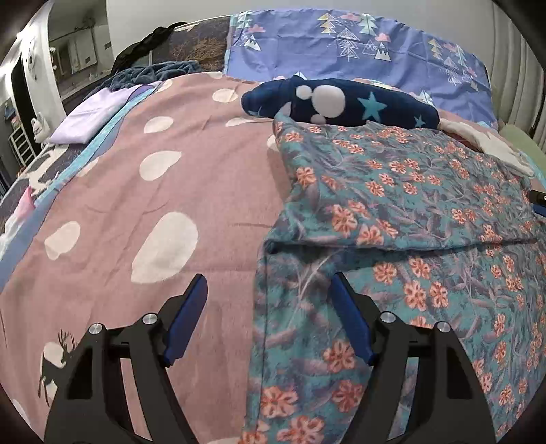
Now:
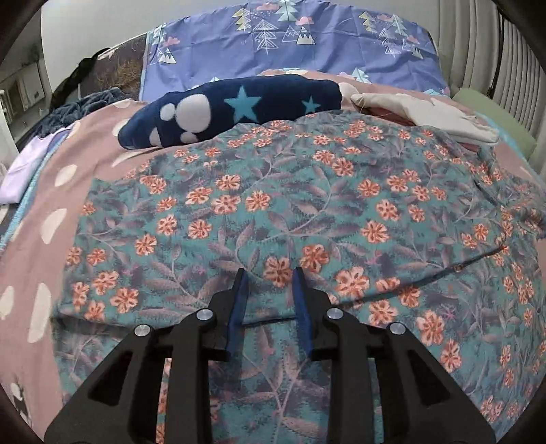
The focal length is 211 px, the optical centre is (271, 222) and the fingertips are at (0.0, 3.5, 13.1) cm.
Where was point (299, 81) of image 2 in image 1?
[413, 101]
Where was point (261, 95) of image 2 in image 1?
[387, 104]
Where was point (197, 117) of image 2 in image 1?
[332, 105]
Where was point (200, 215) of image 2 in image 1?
[406, 180]
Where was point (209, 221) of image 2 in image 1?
[413, 184]
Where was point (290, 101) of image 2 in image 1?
[407, 115]
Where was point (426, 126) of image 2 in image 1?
[492, 155]
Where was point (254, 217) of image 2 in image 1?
[436, 188]
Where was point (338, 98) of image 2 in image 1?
[436, 121]
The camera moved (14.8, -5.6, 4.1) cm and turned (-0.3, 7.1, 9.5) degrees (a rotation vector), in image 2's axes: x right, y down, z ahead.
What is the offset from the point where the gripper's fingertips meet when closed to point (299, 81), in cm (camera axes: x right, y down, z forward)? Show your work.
Match in image 1: (413, 101)
Lens distortion: too large to triangulate
Depth by eye ~ 24.8 cm
Right of the camera ~ 4.0 cm
Down from the camera ~ -19.9 cm
Offset = (right, down, depth) - fingertips = (4.0, -19.9, 24.8) - (0.0, 3.5, 13.1) = (4.0, -23.4, 11.7) cm
If I closed now, would that point be between the fingertips? no
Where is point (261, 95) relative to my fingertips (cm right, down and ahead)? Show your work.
Match in image 1: (387, 104)
Lens distortion: too large to triangulate
Depth by eye ~ 25.2 cm
Right of the camera ~ -1.4 cm
Down from the camera ~ -17.3 cm
Offset = (right, down, depth) - fingertips = (-1.4, -17.3, 25.2) - (0.0, 3.5, 13.1) = (-1.4, -20.8, 12.1) cm
If I closed now, would that point be between the fingertips? no
